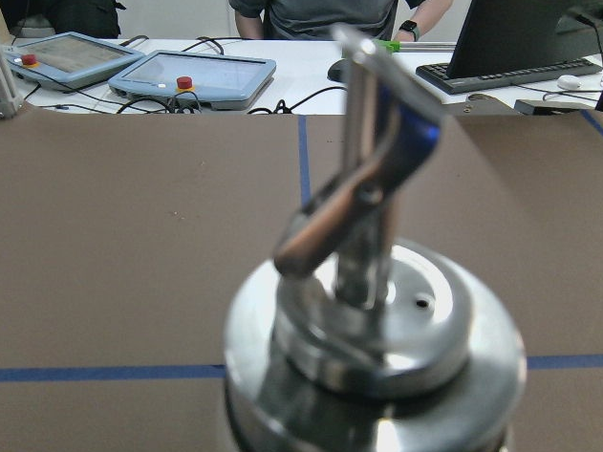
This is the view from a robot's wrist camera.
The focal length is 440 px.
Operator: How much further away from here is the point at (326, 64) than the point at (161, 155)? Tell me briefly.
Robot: Just about 54.6 cm.
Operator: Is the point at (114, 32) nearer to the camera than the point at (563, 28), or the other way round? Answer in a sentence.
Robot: The nearer one is the point at (563, 28).
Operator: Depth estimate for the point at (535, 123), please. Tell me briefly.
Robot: Around 60.9 cm.
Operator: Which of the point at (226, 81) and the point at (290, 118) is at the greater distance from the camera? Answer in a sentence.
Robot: The point at (226, 81) is more distant.
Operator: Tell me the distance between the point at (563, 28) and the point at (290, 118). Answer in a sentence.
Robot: They're about 44.1 cm apart.
